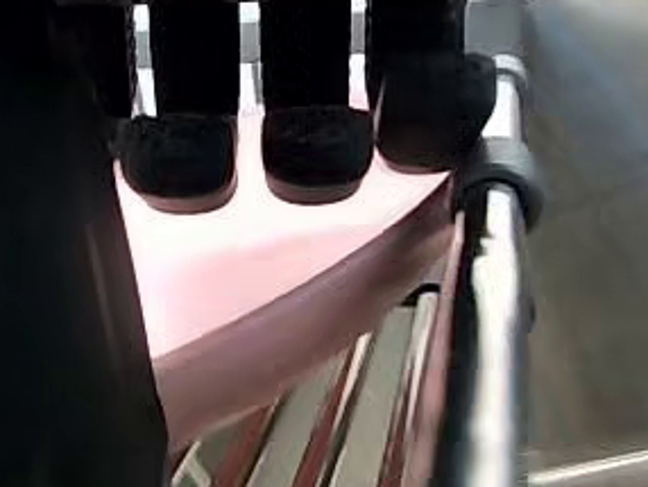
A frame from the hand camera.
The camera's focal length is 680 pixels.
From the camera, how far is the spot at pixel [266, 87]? 121 mm
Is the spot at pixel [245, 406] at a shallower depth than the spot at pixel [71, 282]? no
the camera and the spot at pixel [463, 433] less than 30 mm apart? no
